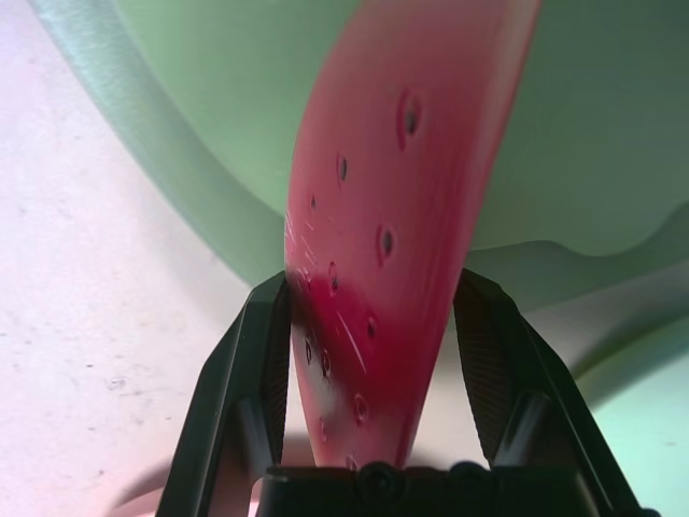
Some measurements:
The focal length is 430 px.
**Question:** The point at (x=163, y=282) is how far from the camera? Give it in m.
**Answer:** 0.141

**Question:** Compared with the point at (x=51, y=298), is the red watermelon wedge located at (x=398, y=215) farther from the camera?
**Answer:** no

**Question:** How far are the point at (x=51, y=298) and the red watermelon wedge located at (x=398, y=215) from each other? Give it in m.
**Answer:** 0.126

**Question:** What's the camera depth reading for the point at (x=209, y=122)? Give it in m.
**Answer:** 0.122

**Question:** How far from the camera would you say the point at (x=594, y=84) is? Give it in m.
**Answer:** 0.113

